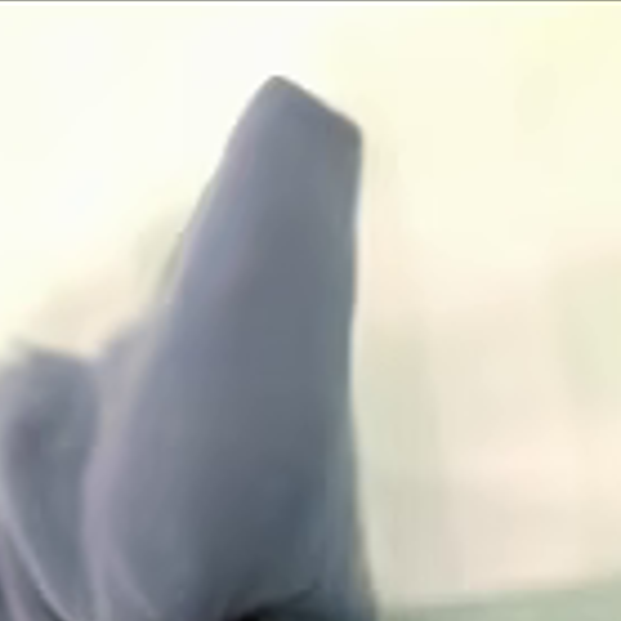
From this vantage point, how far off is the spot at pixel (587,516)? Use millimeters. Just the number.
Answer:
272
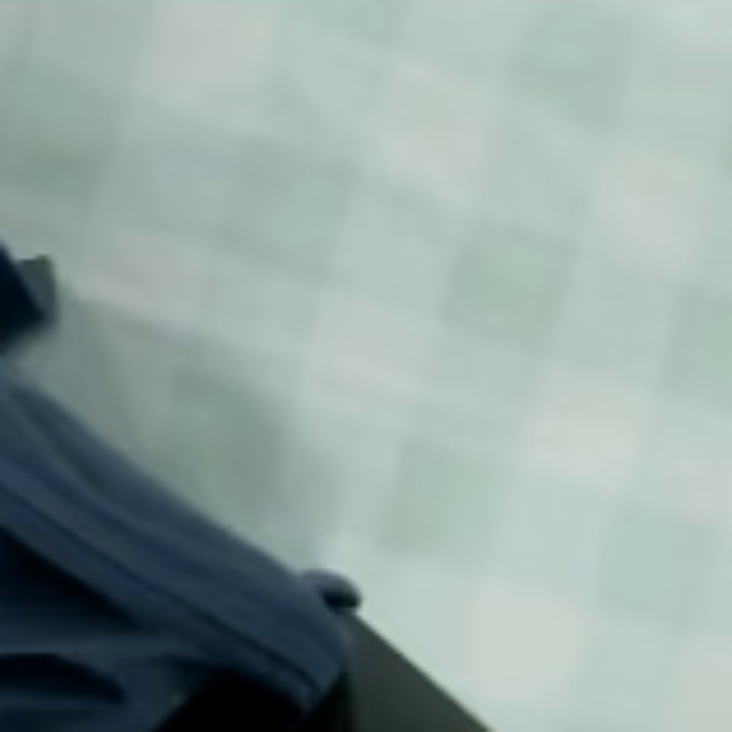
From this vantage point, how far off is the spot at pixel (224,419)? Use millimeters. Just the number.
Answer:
360
